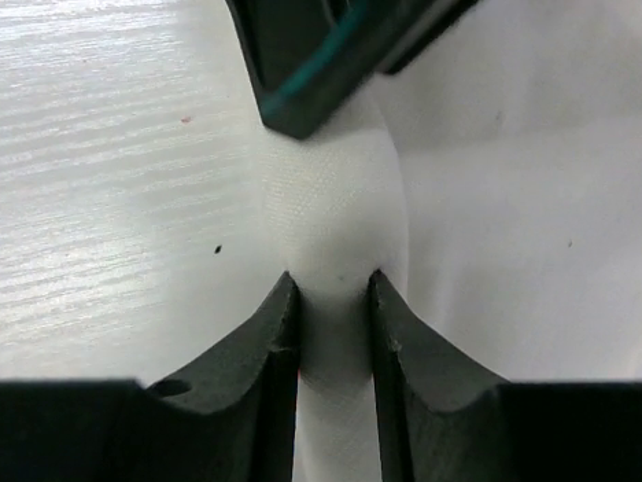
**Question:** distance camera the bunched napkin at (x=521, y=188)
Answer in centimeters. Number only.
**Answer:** 16.6

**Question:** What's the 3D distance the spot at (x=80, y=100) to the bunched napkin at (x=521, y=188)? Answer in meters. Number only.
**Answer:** 0.130

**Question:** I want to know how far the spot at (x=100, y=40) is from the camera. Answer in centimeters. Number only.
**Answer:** 13.8

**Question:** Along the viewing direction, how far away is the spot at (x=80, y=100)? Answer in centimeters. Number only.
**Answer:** 13.9

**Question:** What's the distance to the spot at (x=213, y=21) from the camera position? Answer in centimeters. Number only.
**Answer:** 14.1

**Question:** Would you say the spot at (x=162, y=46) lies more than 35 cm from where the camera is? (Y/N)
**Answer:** N

